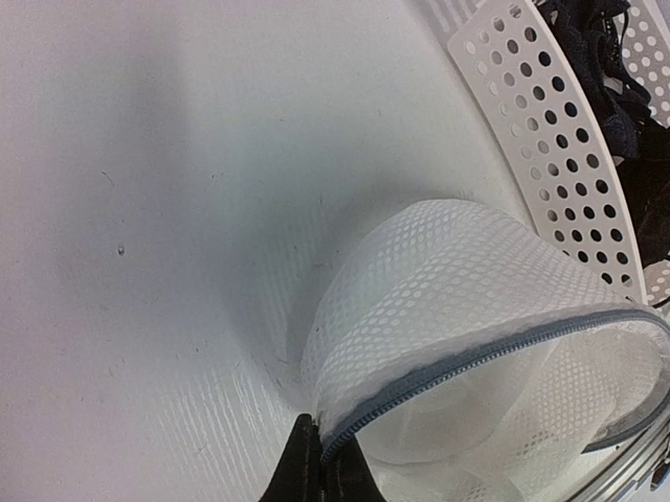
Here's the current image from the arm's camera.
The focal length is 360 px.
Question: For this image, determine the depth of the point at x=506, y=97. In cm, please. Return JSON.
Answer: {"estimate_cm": 18.3}

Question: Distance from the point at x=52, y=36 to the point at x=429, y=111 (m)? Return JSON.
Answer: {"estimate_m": 0.247}

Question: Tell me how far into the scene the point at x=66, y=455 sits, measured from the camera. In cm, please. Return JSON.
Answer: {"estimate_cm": 15.2}

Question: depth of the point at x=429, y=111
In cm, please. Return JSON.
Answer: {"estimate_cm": 20.4}

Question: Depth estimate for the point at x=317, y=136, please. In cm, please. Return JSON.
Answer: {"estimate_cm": 18.8}

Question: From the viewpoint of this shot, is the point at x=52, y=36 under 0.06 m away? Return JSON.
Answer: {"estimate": false}

